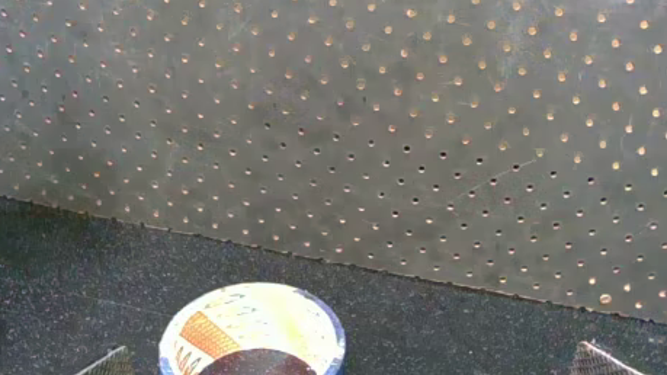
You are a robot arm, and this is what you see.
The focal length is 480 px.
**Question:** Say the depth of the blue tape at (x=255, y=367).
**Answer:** approx. 28.0 centimetres

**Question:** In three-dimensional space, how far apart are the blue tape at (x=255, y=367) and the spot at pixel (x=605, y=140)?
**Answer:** approx. 26.6 centimetres

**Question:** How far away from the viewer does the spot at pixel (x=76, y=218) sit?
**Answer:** approx. 40.7 centimetres

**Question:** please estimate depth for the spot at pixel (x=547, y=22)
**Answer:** approx. 29.0 centimetres

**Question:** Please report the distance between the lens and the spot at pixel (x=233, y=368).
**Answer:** approx. 27.8 centimetres

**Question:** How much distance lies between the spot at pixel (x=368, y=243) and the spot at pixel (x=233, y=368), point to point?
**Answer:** approx. 14.1 centimetres

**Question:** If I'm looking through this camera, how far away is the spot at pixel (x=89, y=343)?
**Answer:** approx. 29.0 centimetres

